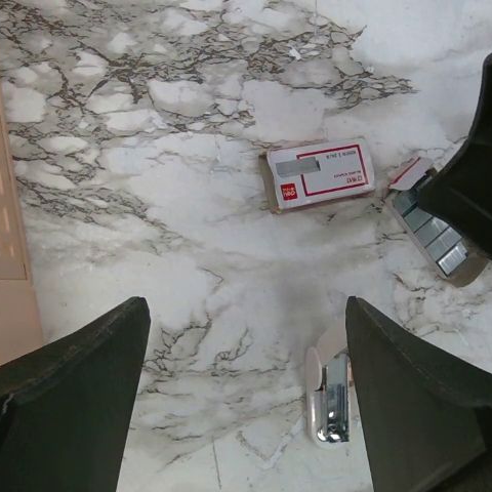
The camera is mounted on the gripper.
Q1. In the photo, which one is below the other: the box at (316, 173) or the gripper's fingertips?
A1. The gripper's fingertips.

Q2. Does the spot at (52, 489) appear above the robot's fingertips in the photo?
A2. No.

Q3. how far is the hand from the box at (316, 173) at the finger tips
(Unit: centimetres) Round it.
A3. 15 cm.

